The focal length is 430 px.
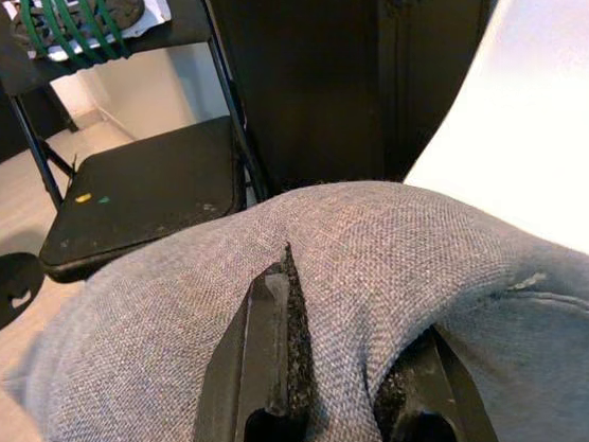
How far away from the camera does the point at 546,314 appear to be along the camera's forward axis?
100mm

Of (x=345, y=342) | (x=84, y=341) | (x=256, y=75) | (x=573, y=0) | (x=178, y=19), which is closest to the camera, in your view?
(x=345, y=342)

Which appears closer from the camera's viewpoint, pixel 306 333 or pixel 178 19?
pixel 306 333

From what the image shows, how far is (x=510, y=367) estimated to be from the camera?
0.353 feet

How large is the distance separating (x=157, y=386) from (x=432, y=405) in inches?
2.35

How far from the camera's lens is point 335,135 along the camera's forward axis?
0.874 metres

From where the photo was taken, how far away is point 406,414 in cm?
6.7

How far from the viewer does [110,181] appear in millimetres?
864

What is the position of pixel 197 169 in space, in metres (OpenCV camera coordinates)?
(-0.185, -0.099, 0.820)

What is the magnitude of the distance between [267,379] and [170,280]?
6.9 centimetres

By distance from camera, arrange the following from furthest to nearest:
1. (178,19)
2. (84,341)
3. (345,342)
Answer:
(178,19) > (84,341) > (345,342)

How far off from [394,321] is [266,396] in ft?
0.082

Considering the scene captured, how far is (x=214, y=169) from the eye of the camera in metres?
0.807

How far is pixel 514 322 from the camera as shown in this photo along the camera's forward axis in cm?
9.9

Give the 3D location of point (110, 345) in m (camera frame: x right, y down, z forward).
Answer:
(-0.047, 0.031, 0.108)

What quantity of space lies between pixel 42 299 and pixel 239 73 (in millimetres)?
849

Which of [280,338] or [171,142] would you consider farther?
[171,142]

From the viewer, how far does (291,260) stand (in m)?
0.103

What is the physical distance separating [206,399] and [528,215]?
597mm

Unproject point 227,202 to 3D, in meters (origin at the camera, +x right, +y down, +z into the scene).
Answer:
(-0.114, -0.031, 0.733)

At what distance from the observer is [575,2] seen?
21.93 inches

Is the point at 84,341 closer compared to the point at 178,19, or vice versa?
the point at 84,341
